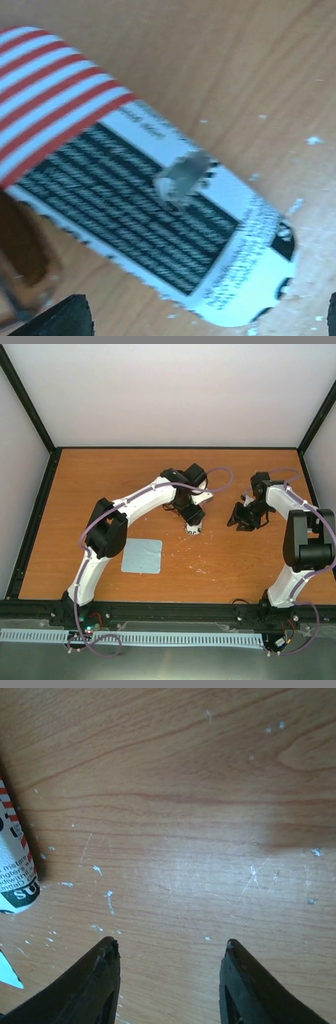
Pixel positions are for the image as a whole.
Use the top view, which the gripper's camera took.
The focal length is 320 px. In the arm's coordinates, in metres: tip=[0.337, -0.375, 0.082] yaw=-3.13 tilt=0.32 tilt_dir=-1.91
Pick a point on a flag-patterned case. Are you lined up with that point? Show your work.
Flag-patterned case: at (133, 179)
Where the gripper would land: (200, 273)
Error right in the image ≈ -0.025 m
Error up in the image ≈ 0.038 m
Image right, in the arm's axes = (cos(yaw), sin(yaw)) = (cos(-3.13), sin(-3.13)) = (-1.000, -0.012)
Image up, in the arm's axes = (-sin(yaw), cos(yaw)) = (0.012, -1.000)
Move = error right × image right + error up × image up = -0.025 × (-1.000, -0.012) + 0.038 × (0.012, -1.000) = (0.025, -0.038) m
Target = tip + move = (0.337, -0.375) + (0.025, -0.038) = (0.362, -0.413) m
Length of the move = √(0.025² + (-0.038)²) = 0.045 m
Lined up (within 0.02 m)? 0.045 ≥ 0.02, so no
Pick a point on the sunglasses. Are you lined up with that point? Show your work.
Sunglasses: at (3, 241)
Where the gripper would land: (200, 273)
Error right in the image ≈ -0.076 m
Error up in the image ≈ 0.015 m
Image right, in the arm's axes = (cos(yaw), sin(yaw)) = (cos(-3.13), sin(-3.13)) = (-1.000, -0.012)
Image up, in the arm's axes = (-sin(yaw), cos(yaw)) = (0.012, -1.000)
Move = error right × image right + error up × image up = -0.076 × (-1.000, -0.012) + 0.015 × (0.012, -1.000) = (0.076, -0.014) m
Target = tip + move = (0.337, -0.375) + (0.076, -0.014) = (0.413, -0.389) m
Length of the move = √(0.076² + (-0.014)²) = 0.077 m
Lined up (within 0.02 m)? 0.077 ≥ 0.02, so no
